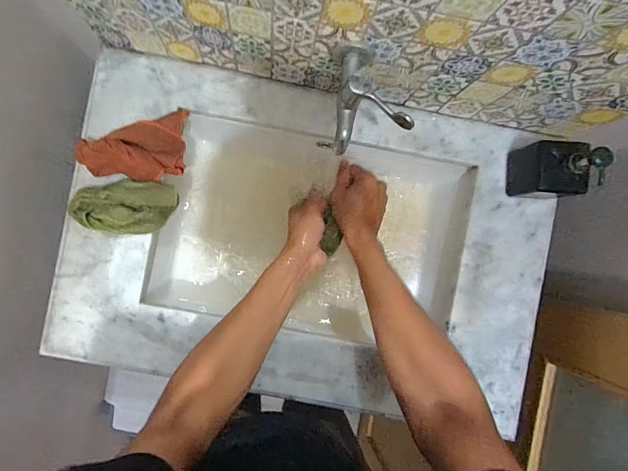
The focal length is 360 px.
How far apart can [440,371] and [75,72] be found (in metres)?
0.655

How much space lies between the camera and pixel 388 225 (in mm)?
681

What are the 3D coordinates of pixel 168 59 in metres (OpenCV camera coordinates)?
(-0.212, -0.255, 0.504)

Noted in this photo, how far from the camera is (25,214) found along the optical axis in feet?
1.671

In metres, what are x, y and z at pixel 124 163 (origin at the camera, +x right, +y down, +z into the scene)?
(-0.254, -0.096, 0.457)

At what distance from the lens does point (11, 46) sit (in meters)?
0.430

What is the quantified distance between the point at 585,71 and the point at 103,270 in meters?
0.627

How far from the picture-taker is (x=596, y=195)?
2.095ft

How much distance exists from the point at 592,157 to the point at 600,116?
0.076m

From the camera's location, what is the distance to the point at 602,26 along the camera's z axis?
0.332 meters

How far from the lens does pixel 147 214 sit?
18.99 inches

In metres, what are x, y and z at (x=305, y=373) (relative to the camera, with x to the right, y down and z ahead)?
(-0.015, 0.201, 0.527)

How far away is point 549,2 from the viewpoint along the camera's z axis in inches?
12.23

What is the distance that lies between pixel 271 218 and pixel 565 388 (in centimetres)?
53.3

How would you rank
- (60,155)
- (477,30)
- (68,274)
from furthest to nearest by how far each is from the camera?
(60,155), (68,274), (477,30)

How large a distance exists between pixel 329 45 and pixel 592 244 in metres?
0.526

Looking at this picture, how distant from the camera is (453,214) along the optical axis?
0.636 m

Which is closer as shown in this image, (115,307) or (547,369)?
(115,307)

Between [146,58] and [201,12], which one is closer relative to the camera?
[201,12]

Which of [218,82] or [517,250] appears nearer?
[218,82]

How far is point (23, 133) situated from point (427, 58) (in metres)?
0.550

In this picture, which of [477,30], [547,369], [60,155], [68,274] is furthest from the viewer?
[547,369]

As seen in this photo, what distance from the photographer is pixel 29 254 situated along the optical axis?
1.744 ft
